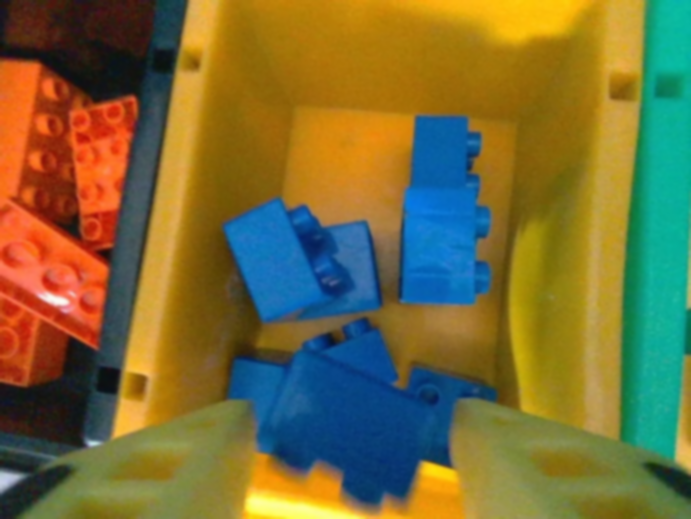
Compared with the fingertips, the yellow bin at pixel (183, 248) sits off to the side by 4.5 cm to the left.
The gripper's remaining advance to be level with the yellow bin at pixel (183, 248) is 3.4 cm.
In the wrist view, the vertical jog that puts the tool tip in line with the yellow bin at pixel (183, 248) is 2.6 cm up.
